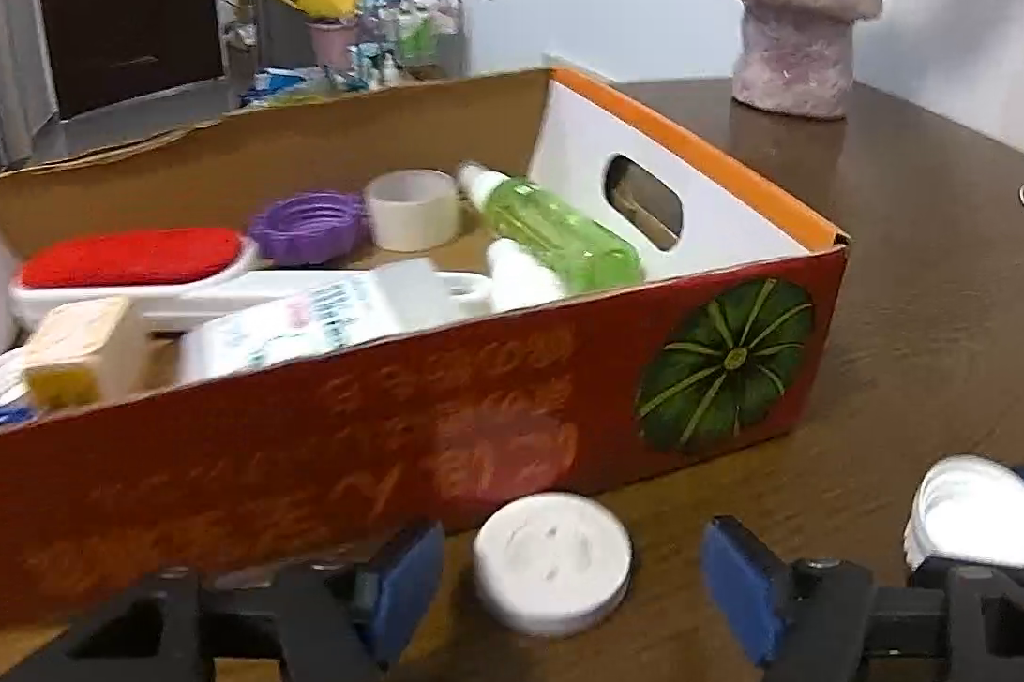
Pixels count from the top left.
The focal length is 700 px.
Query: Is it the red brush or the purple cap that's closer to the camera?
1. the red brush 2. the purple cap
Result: 1. the red brush
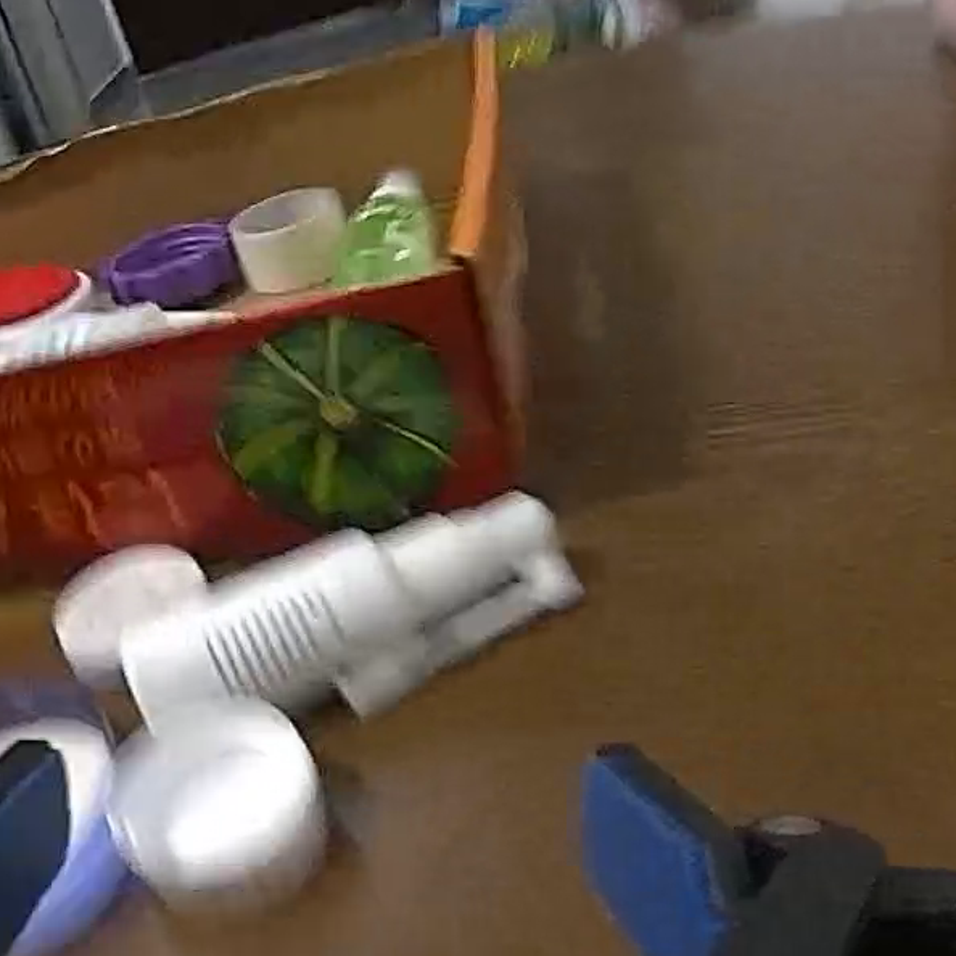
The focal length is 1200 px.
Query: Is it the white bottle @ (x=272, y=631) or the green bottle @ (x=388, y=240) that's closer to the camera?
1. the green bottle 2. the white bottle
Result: 2. the white bottle
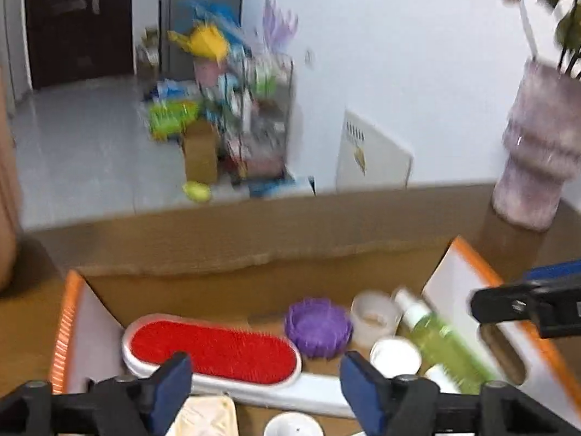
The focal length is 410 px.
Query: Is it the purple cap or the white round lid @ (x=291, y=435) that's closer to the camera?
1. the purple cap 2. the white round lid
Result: 2. the white round lid
